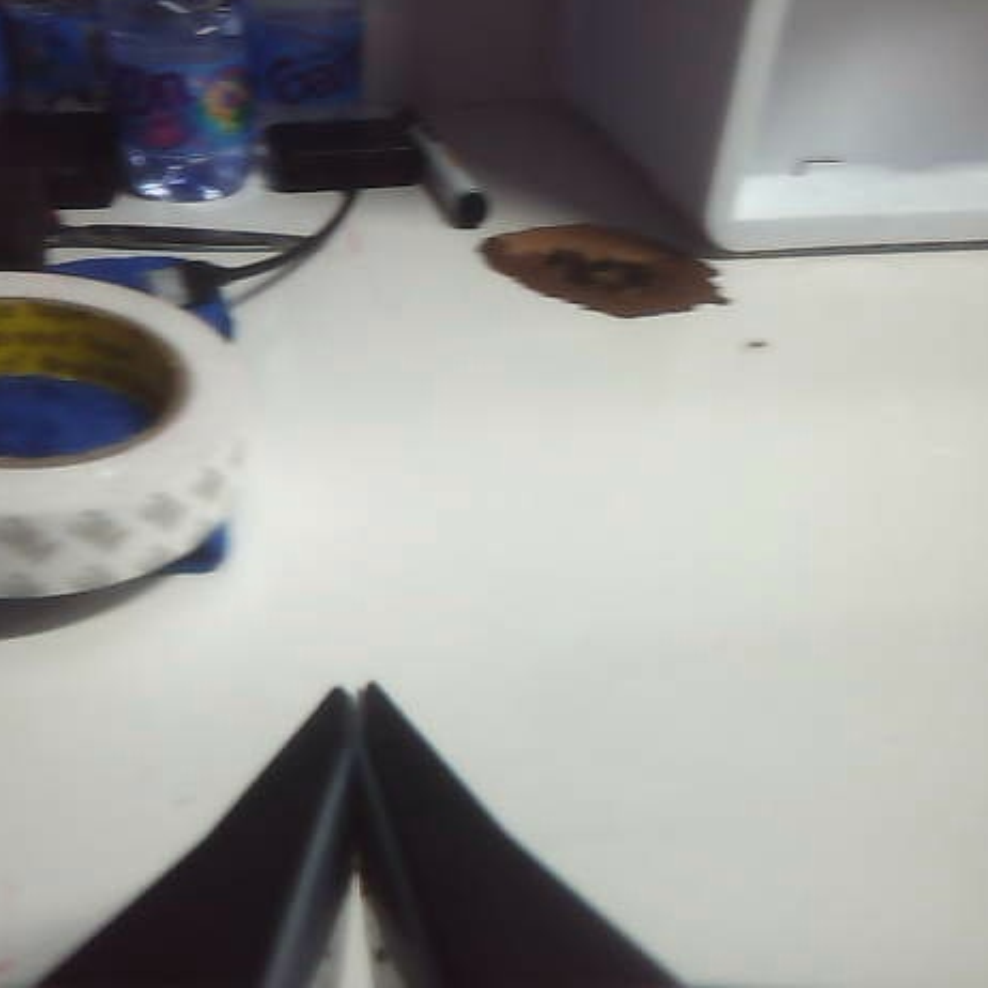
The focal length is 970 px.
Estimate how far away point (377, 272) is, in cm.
41.2
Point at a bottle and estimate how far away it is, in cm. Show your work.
Position in the image: (174, 20)
Edge pixels: (111, 86), (245, 70)
Span in pixels = √((245 − 111)² + (86 − 70)²) = 135 px
True span ≈ 6.2 cm
Depth = focal length × true span / span in pixels = 970 × 6.2 / 135 = 44.5 cm
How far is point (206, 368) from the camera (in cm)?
26.7
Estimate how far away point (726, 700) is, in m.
0.229
